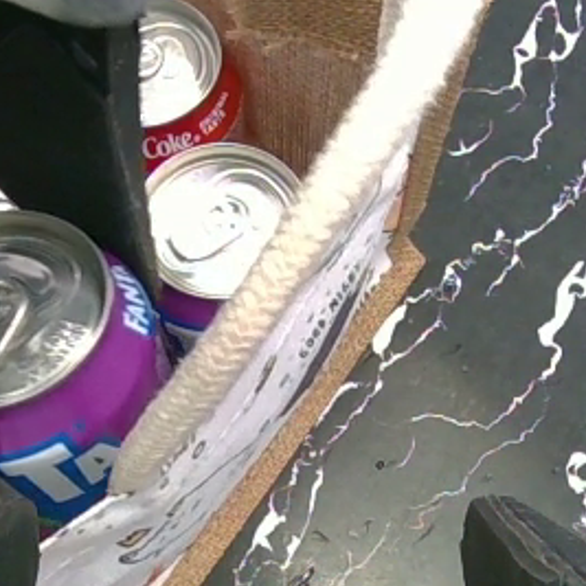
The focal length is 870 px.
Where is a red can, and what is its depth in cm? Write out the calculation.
Location: (192, 88)
Opposite edges: (187, 4), (192, 147)
Span in the image = √((192 − 187)² + (147 − 4)²) = 143 px
Physical span ≈ 4.9 cm
Depth = focal length × physical span ÷ span in the image = 870 × 4.9 ÷ 143 = 29.8 cm
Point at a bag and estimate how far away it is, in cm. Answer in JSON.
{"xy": [356, 130], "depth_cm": 12.7}
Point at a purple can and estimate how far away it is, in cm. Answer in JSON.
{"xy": [29, 328], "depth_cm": 19.2}
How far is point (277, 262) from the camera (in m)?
0.138
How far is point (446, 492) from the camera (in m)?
0.354
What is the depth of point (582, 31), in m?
0.428
